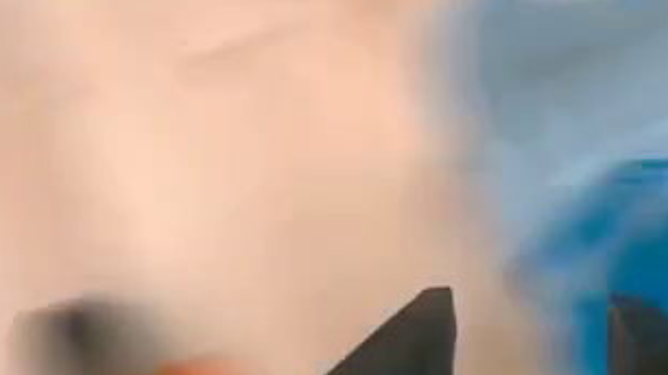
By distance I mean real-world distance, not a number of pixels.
The vector from the spot at pixel column 483, row 125 to the spot at pixel column 204, row 240 has a length of 10.1 cm.
Taking depth into account, the spot at pixel column 256, row 347 and the spot at pixel column 603, row 92 are 14.1 cm apart.
The distance from the camera to the spot at pixel column 256, row 347 is 23.8 cm.
The distance from the spot at pixel column 199, row 212 to the spot at pixel column 533, row 29 is 12.9 cm.
